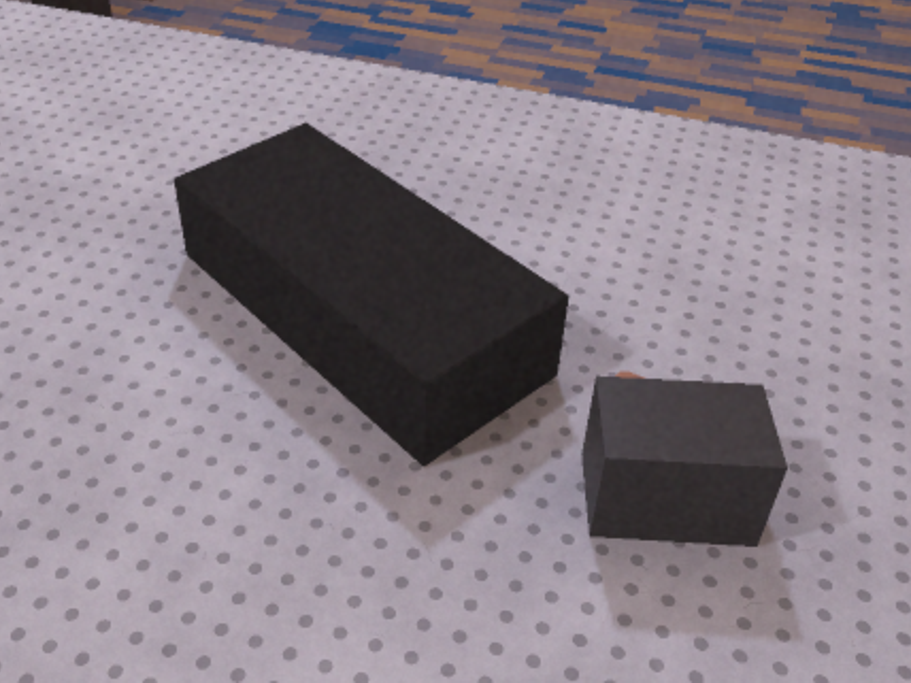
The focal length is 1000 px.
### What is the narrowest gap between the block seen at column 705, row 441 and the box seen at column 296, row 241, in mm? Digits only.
38

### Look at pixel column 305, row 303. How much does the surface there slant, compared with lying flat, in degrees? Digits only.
89

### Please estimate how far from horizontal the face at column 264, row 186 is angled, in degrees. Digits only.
0

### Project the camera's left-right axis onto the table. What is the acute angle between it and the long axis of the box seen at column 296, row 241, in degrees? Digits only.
47

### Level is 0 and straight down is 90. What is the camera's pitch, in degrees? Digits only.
43

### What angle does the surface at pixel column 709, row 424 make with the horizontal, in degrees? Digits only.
0

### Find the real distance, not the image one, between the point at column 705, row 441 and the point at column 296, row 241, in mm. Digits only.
196

